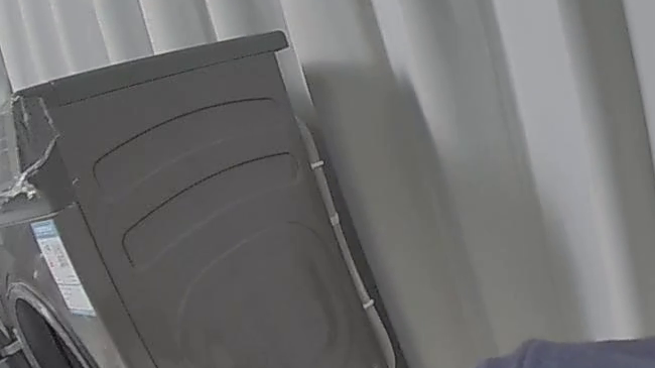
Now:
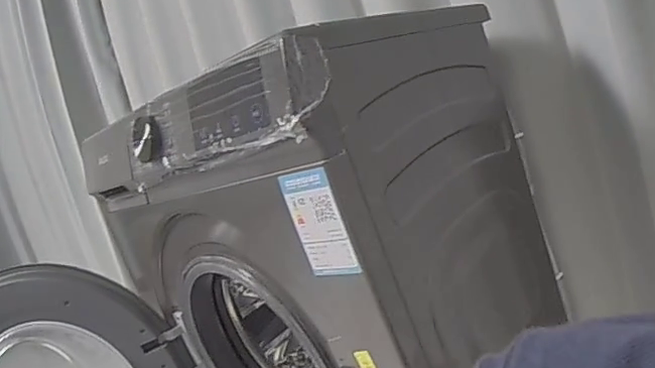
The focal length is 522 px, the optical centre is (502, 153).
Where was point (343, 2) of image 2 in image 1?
[190, 18]
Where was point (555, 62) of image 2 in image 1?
[378, 85]
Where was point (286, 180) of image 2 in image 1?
[36, 227]
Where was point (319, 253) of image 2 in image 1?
[68, 294]
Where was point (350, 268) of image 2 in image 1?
[88, 310]
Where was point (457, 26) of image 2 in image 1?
[239, 60]
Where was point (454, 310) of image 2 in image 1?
[212, 347]
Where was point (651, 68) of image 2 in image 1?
[462, 95]
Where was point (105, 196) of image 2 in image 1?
out of view
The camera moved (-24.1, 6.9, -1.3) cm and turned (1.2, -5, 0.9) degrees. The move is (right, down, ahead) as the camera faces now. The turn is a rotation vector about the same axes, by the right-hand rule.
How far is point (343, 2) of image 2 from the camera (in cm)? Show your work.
Match in image 1: (190, 18)
Lens distortion: too large to triangulate
Estimated depth ≈ 107.9 cm
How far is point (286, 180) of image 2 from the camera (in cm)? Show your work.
Match in image 1: (36, 227)
Lens distortion: too large to triangulate
Estimated depth ≈ 49.3 cm
